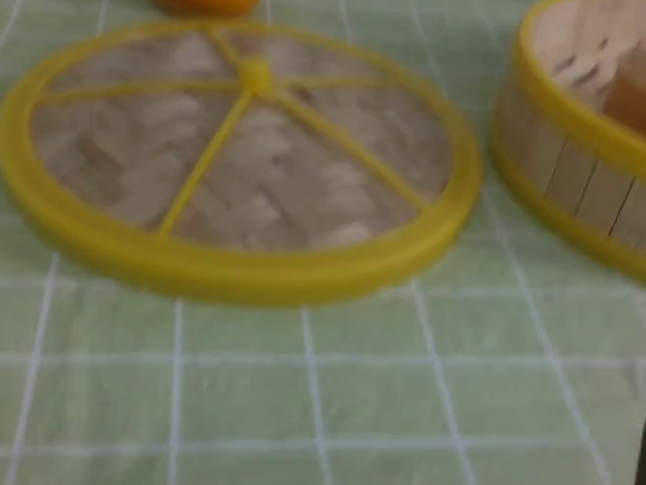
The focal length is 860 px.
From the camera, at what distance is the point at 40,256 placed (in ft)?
1.127

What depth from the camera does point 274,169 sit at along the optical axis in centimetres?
37.8

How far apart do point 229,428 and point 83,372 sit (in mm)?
55

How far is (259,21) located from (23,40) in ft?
0.437

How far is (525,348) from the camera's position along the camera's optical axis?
33.8 cm

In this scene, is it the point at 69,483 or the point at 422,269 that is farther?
the point at 422,269

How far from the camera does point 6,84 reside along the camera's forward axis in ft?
1.422

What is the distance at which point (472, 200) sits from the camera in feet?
1.288

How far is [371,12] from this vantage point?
0.550 meters

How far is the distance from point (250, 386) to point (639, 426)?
143mm

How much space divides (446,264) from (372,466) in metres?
0.113

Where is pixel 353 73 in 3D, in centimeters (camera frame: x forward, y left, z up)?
(45.4, -1.6, 8.8)

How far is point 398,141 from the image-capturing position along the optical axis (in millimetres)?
411

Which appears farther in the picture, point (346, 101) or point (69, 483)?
point (346, 101)

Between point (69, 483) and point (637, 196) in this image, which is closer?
point (69, 483)

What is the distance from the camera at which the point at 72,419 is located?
0.285m

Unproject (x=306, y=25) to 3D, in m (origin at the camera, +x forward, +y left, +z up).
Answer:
(0.524, 0.010, 0.130)

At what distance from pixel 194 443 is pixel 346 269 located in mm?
92

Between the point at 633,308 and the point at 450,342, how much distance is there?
0.288 feet

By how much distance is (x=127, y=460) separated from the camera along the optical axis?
27.6cm

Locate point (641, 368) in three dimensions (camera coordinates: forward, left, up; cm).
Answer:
(33.7, -12.6, -5.0)
